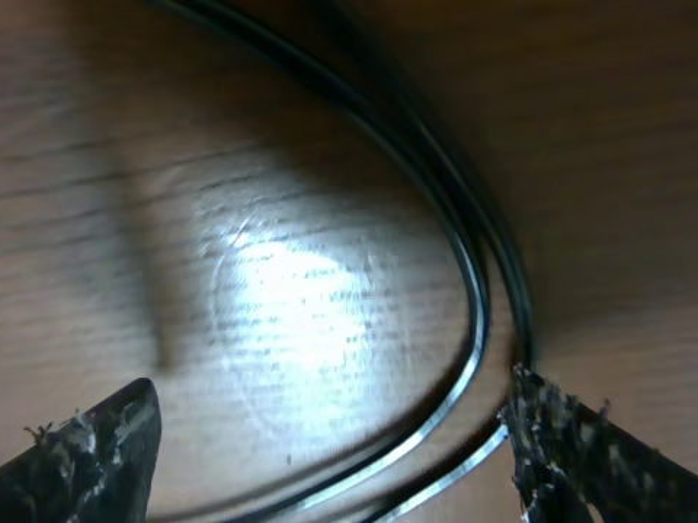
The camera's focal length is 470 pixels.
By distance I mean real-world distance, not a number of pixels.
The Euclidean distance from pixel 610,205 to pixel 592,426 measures 3.8 centimeters.
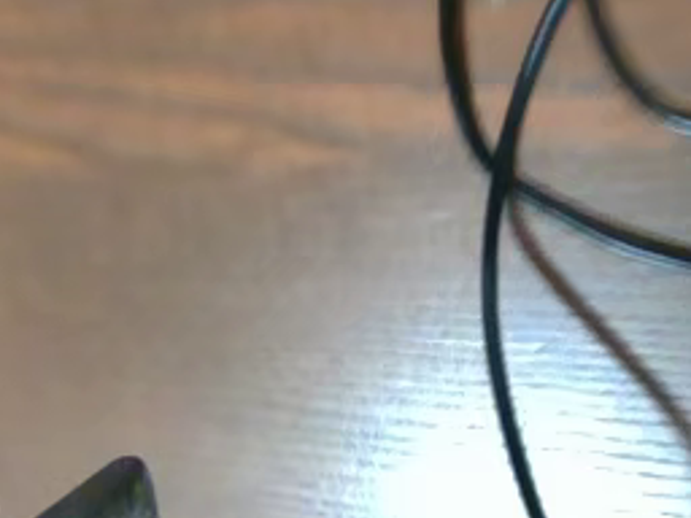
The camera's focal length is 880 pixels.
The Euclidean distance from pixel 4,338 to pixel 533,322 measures 20.7 centimeters.
